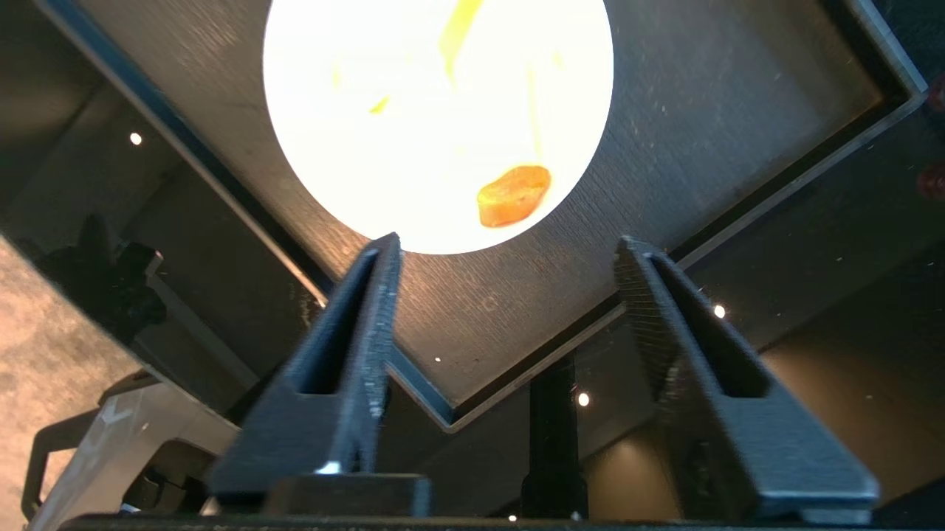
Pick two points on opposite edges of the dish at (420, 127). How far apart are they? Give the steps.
True size ≈ 11.8 cm
Edges: (273, 127), (604, 127)
Size in the image = 604 - 273 = 331 px
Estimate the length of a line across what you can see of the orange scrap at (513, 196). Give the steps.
True size ≈ 3.2 cm
Edges: (479, 219), (549, 173)
Size in the image = sqrt((549 - 479)^2 + (219 - 173)^2) = 84 px
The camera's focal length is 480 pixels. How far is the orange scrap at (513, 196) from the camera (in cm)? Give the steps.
Distance = focal length * true size / size in the image = 480 * 3.2 / 84 = 18.3 cm
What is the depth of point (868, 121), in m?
0.182
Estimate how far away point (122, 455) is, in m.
0.535
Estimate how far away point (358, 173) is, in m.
0.195
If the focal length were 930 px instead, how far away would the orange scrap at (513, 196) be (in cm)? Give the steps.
Distance = focal length * true size / size in the image = 930 * 3.2 / 84 = 35.4 cm
